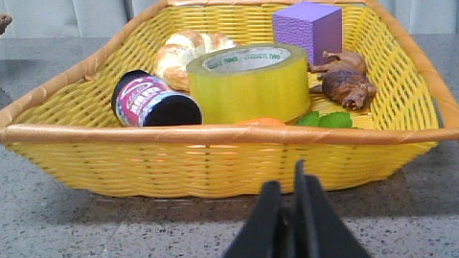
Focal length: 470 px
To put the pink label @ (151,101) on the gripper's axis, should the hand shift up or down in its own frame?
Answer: down
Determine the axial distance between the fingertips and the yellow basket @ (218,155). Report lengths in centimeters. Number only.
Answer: 14.6
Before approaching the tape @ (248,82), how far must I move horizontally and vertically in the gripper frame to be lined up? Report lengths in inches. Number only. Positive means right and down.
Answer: [-1.3, 2.4]
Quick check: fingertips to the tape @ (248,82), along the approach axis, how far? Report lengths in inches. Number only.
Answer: 10.3
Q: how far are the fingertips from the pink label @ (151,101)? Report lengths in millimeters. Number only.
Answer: 254
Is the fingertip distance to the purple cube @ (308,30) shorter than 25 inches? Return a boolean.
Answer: true
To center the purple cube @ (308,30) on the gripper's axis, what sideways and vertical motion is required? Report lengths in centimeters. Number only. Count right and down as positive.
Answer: [2.2, 5.4]
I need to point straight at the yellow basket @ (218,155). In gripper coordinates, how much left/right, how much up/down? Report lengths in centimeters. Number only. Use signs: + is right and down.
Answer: [-4.1, 6.4]
